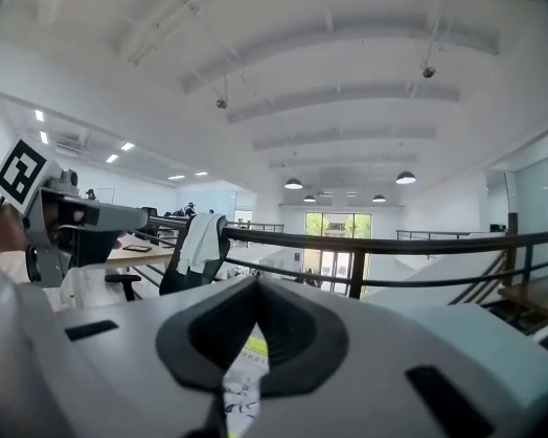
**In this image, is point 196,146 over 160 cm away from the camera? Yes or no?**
Yes

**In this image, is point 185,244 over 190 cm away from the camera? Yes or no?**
No

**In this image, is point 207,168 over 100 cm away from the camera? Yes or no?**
Yes

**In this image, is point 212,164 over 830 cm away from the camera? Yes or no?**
No

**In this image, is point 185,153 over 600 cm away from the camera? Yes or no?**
No

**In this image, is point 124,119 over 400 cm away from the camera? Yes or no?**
No

